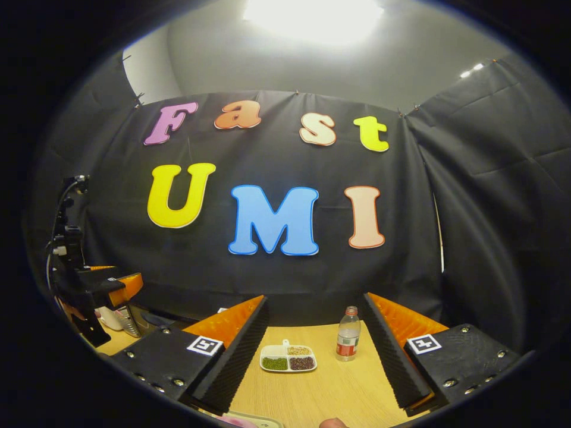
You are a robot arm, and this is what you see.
is the point at (336, 360) behind the point at (284, 131) depth-wise
(A) Yes (B) No
(B) No
Give the depth of the point at (243, 208) relative to the camera.
(A) 19 centimetres (B) 38 centimetres (C) 142 centimetres (D) 73 centimetres
(D) 73 centimetres
the depth at the point at (248, 133)?
(A) 83 centimetres (B) 128 centimetres
(A) 83 centimetres
Say the depth of the point at (222, 304).
(A) 118 centimetres (B) 65 centimetres
(B) 65 centimetres
How much depth separates the point at (218, 339) from the point at (463, 267)?
(A) 82 centimetres (B) 144 centimetres (C) 46 centimetres
(C) 46 centimetres
Report the point-to-point distance between the point at (222, 304) and the point at (463, 267).
(A) 53 centimetres (B) 27 centimetres (C) 106 centimetres
(C) 106 centimetres
